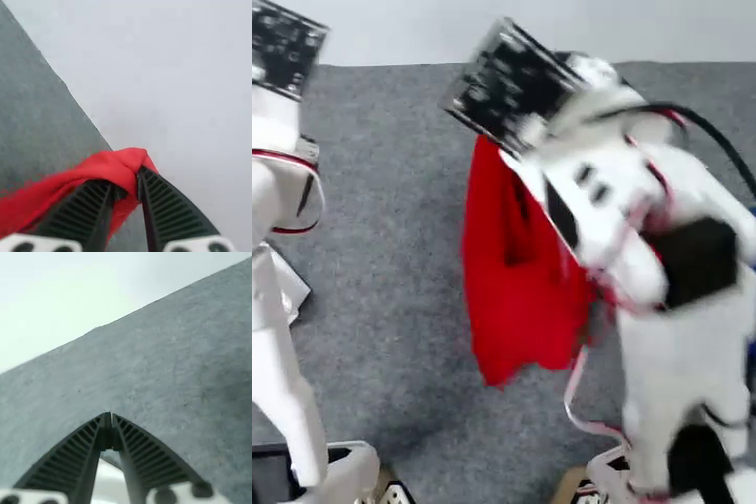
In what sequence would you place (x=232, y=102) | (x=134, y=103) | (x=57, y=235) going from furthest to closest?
(x=134, y=103), (x=232, y=102), (x=57, y=235)

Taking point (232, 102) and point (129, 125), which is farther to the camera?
point (129, 125)

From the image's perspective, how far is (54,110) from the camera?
51.4 cm

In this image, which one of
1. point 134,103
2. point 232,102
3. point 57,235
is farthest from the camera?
point 134,103

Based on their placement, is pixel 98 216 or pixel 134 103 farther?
pixel 134 103

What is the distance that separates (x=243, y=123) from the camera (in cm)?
44.9

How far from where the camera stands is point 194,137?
490 millimetres

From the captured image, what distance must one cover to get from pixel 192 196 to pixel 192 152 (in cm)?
9.9

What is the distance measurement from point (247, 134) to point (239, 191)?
11.9cm

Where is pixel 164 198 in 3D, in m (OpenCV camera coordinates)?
(0.016, 0.031, 0.100)

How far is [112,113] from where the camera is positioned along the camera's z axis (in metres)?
0.54

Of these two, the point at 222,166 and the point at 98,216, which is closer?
the point at 98,216

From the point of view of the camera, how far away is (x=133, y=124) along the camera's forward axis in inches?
20.77

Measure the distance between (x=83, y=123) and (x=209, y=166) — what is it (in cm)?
29.0

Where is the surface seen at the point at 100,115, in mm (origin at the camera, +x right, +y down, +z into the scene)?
(-60, -25, 558)

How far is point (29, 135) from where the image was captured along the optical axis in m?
0.45

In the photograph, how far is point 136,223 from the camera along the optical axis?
477mm

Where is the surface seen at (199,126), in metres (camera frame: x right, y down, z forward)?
(0.153, 0.001, 0.482)

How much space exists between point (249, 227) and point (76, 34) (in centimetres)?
54.8

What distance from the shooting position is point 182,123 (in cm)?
49.3

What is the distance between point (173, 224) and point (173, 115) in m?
0.42

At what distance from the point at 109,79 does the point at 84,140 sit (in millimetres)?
144

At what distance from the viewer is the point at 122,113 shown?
1.745ft
